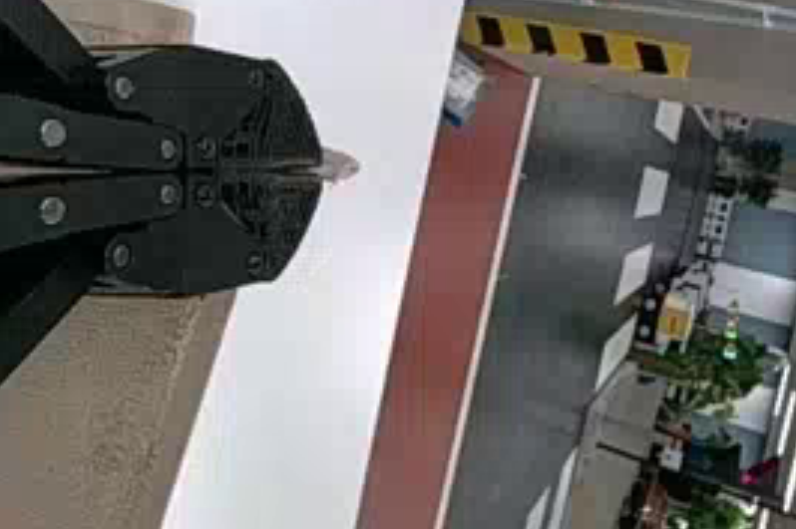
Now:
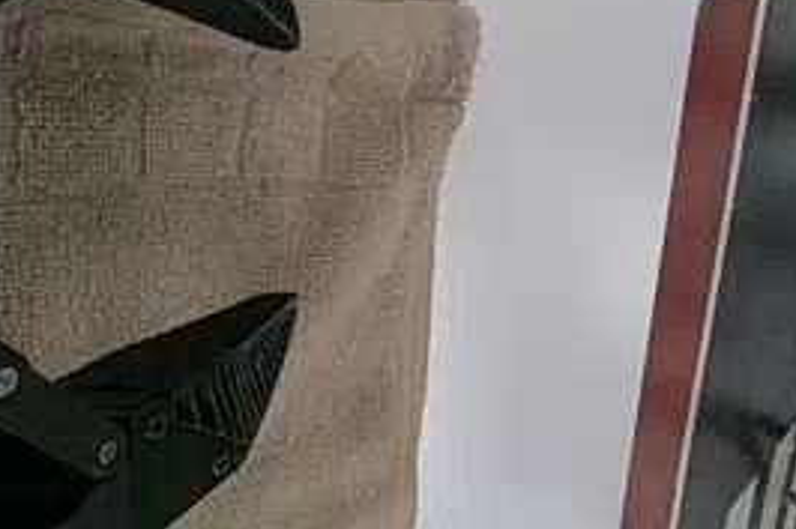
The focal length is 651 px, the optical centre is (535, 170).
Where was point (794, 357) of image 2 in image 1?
[549, 423]
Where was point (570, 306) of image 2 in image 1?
[307, 369]
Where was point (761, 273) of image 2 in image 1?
[522, 341]
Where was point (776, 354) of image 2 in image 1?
[533, 419]
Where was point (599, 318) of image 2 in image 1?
[335, 380]
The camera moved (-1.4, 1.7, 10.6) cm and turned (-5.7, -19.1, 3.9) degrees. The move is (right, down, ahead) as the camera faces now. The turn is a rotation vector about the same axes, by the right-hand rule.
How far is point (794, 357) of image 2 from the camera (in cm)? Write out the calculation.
Match in image 1: (549, 423)
Lens distortion: small
Without the rotation = (549, 423) rotated by (5.7, 19.1, -3.9) degrees = (788, 356)
Parallax in x = 788 - 794 = -6 px, too small to triangulate
Depth by eye ≈ 468.8 cm
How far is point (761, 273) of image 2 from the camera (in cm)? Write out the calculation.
Match in image 1: (522, 341)
Lens distortion: small
Without the rotation = (522, 341) rotated by (5.7, 19.1, -3.9) degrees = (754, 273)
Parallax in x = 754 - 761 = -7 px, too small to triangulate
Depth by eye ≈ 366.3 cm
